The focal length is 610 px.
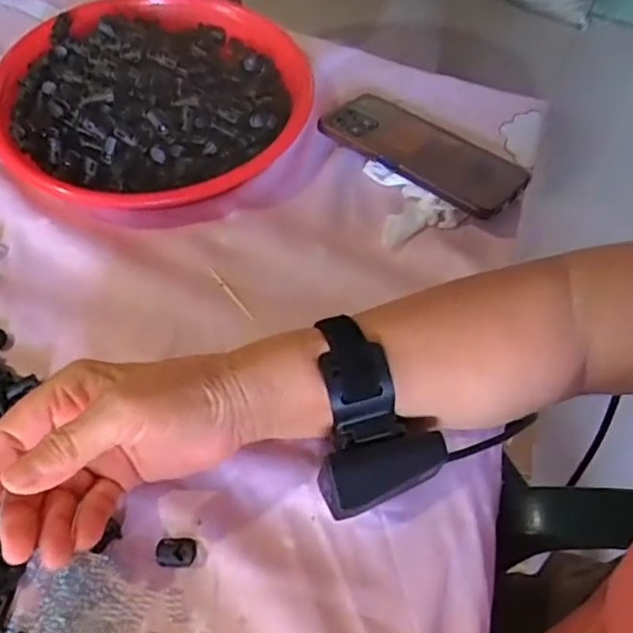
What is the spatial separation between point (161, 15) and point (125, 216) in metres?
0.231

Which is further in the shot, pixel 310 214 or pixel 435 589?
pixel 310 214

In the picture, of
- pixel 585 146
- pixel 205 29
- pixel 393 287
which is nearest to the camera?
pixel 393 287

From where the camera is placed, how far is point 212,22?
56.3 centimetres

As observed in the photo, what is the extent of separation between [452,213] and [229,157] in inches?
6.90

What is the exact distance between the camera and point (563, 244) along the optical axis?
167.6cm

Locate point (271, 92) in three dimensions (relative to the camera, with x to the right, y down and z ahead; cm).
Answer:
(-3.7, -18.4, 50.0)

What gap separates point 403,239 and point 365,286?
51mm

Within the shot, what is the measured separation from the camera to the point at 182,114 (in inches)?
18.15

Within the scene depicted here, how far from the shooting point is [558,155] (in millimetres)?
1504

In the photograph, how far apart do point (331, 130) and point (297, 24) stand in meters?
1.738

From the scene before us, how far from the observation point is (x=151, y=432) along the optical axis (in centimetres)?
28.2

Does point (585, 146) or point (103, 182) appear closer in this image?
point (103, 182)

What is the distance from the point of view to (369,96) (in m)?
0.515

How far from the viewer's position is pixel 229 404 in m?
0.311

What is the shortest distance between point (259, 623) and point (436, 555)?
0.102 m

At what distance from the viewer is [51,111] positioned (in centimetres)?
46.8

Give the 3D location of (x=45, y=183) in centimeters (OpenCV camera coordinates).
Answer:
(-19.7, -9.7, 44.1)

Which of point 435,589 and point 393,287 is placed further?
point 393,287

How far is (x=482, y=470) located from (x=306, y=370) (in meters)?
0.130

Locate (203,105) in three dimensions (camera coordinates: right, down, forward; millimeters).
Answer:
(-89, -166, 480)

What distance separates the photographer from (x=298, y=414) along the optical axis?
1.085 ft

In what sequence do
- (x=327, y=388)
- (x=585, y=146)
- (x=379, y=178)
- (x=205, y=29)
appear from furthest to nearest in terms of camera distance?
(x=585, y=146) → (x=205, y=29) → (x=379, y=178) → (x=327, y=388)
